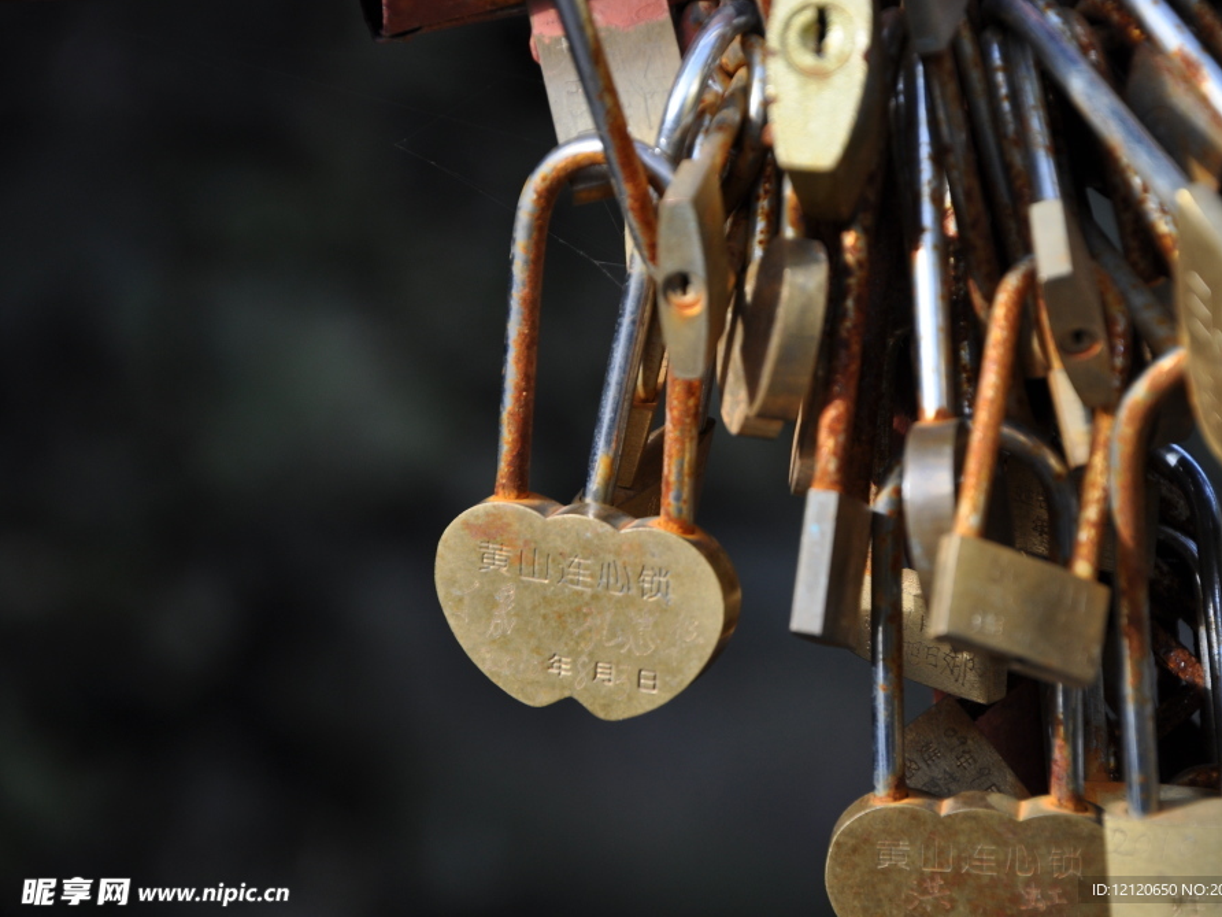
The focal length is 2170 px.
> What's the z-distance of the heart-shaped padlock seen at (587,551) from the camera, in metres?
0.375 metres
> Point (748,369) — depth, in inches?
14.2 inches
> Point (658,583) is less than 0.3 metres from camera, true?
no
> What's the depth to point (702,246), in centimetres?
34.6 centimetres
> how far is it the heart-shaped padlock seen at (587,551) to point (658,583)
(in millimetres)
14 millimetres
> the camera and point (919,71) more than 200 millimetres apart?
yes
